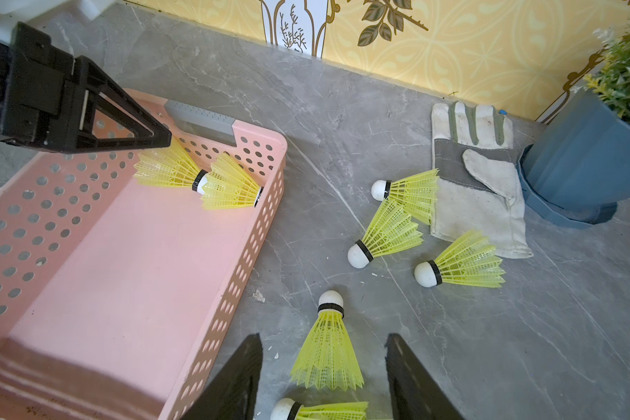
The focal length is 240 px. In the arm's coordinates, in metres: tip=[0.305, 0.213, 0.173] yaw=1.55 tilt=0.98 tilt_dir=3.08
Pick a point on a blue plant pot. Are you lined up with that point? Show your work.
Blue plant pot: at (587, 164)
Where the gripper would land if lowered vertically: (310, 352)
Error right in the picture ≈ 0.316 m
Error up in the picture ≈ 0.181 m
Picture right, in the arm's axes = (cos(yaw), sin(yaw)) = (cos(1.55), sin(1.55)) = (0.021, 1.000)
Picture up, in the arm's axes = (-sin(yaw), cos(yaw)) = (-1.000, 0.021)
Move = error right × picture right + error up × picture up = 0.316 × (0.021, 1.000) + 0.181 × (-1.000, 0.021) = (-0.174, 0.320) m
Target = tip + move = (0.305, 0.213) + (-0.174, 0.320) = (0.131, 0.533) m
Length of the move = √((-0.174)² + 0.320²) = 0.364 m
Lined up (within 0.02 m)? 0.364 ≥ 0.02, so no
